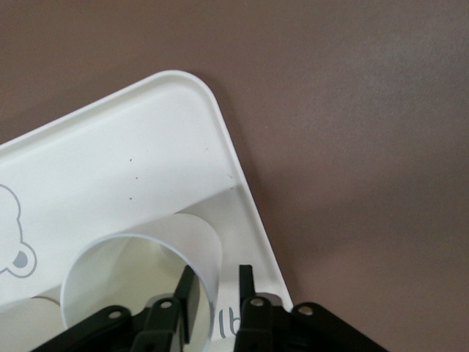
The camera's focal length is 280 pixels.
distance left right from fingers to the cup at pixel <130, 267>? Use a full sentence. Laterally, the cup at pixel <130, 267> lies away from the gripper tips by 6.0 cm to the left.
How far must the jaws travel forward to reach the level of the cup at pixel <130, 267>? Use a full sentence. The axial distance from the jaws to the cup at pixel <130, 267> is 2.7 cm.
